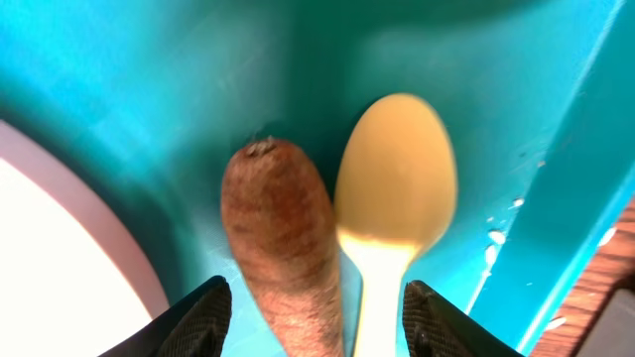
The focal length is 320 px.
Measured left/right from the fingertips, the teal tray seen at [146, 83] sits 0.043 meters to the left.
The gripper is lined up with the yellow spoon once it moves 0.022 meters to the right and 0.031 meters up.
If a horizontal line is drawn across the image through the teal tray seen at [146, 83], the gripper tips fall below it.
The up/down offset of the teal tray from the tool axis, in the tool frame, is 0.058 meters up.
